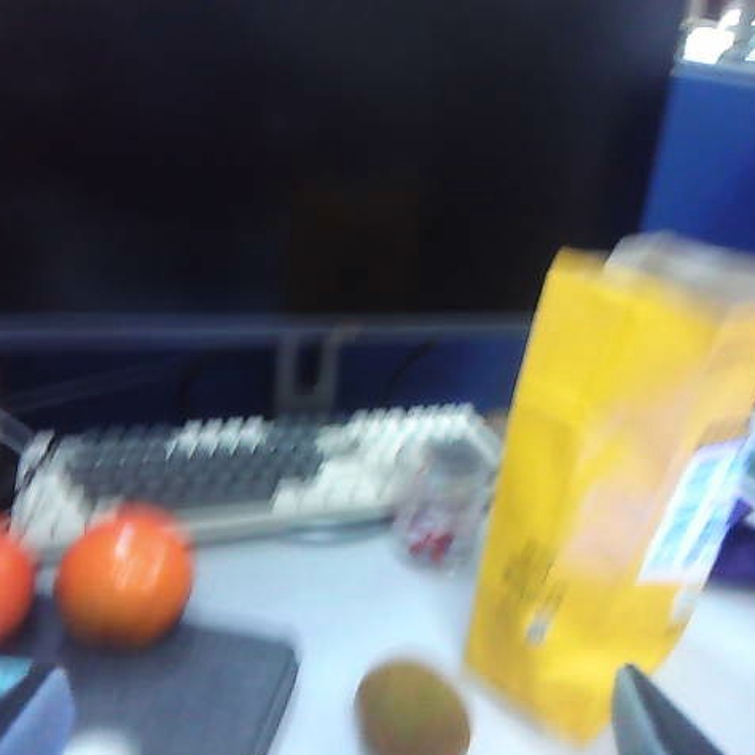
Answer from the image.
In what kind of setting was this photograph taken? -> The photograph shows a desk with a white surface, apparently at an indoor workstation.
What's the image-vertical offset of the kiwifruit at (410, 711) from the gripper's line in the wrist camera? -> 267 mm down
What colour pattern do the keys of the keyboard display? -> A mix of white and dark grey keys
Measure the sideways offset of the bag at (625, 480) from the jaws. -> 122 mm right
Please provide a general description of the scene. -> A blurry view shows a desk with a keyboard in front of a large dark screen. Round orange-red items sit on the left near a dark flat object, while a brown oval item, a small clear container and a tall yellow bag occupy the middle and right. A blue partition is visible in the background.
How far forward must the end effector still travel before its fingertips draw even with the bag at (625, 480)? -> 248 mm
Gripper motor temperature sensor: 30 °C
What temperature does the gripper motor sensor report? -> 30 °C
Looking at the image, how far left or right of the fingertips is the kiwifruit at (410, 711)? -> 9 mm right
